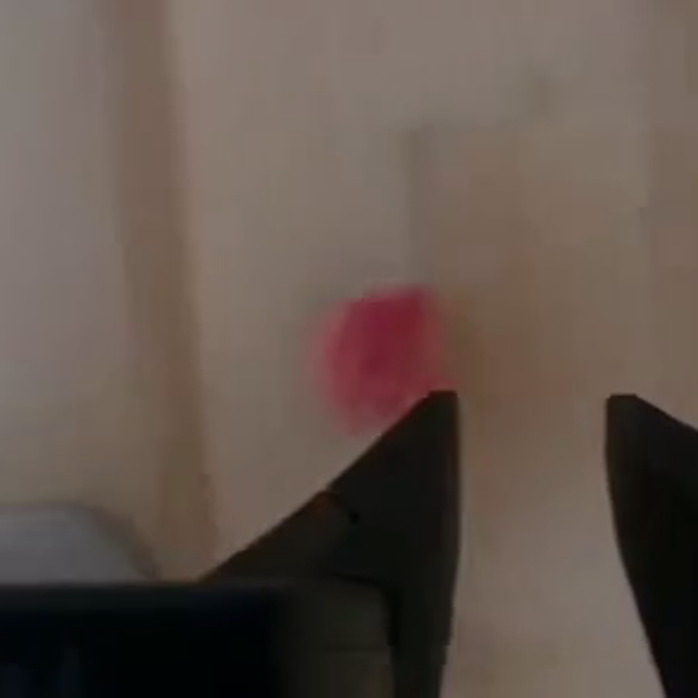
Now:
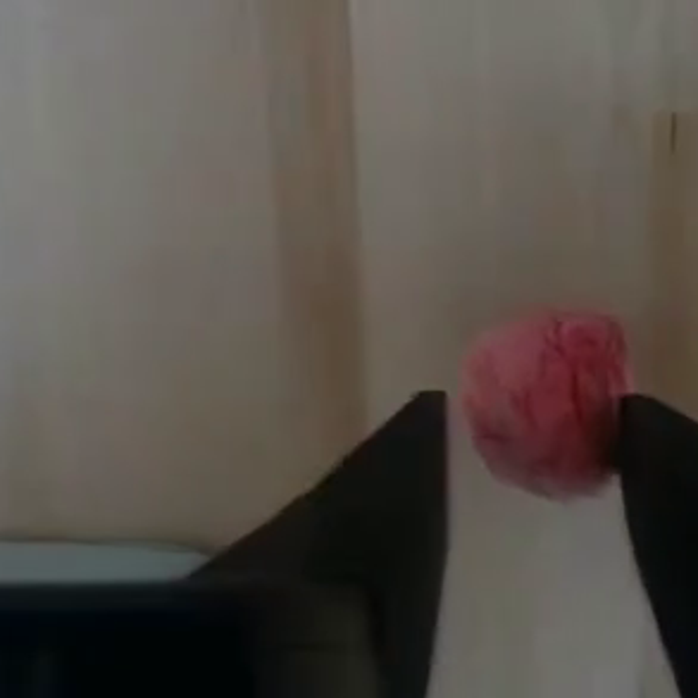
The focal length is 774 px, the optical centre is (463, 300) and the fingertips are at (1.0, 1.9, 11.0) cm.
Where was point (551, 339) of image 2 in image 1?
[368, 311]
